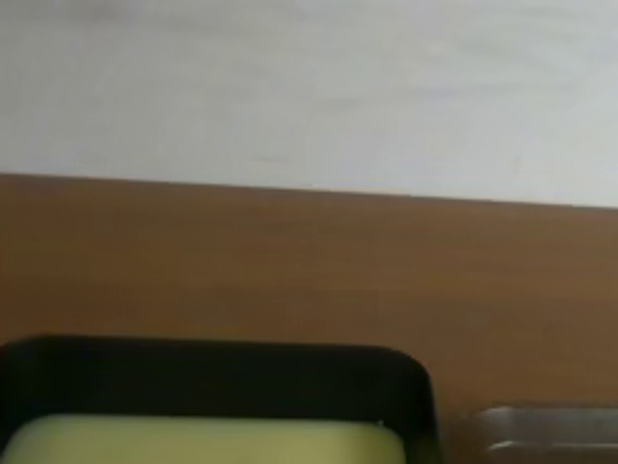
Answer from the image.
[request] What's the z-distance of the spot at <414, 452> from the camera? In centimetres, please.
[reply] I'd estimate 34.7 centimetres.
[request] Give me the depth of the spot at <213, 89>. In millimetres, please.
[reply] Looks like 598 millimetres.
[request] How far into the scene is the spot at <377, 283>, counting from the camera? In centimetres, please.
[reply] That's 50.0 centimetres.
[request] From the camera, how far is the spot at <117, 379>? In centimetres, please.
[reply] Depth: 37.0 centimetres.
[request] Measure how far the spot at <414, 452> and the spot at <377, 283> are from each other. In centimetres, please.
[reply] I get 16.6 centimetres.
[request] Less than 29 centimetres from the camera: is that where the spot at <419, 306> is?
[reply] no
